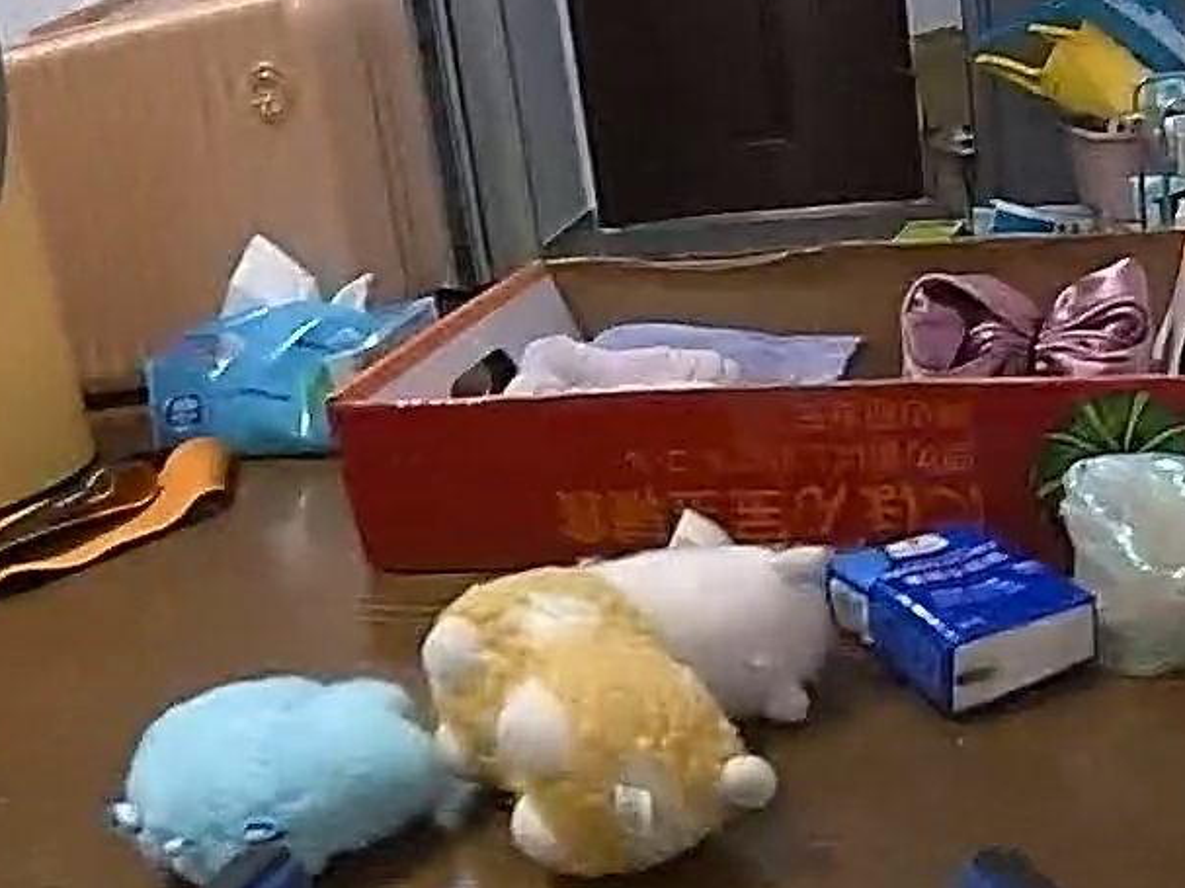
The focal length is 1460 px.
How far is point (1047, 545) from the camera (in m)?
0.469
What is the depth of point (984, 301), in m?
0.611
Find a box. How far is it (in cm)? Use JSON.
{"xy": [455, 477], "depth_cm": 52.5}
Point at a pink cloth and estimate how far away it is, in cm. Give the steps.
Pixel: (965, 328)
Edge pixels: (900, 335), (1153, 313)
Size in the image = √((1153 − 900)² + (335 − 313)²) = 254 px
True size ≈ 11.0 cm
Depth = focal length × true size ÷ size in the image = 1460 × 11.0 ÷ 254 = 63.2 cm
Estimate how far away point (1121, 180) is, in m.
2.640
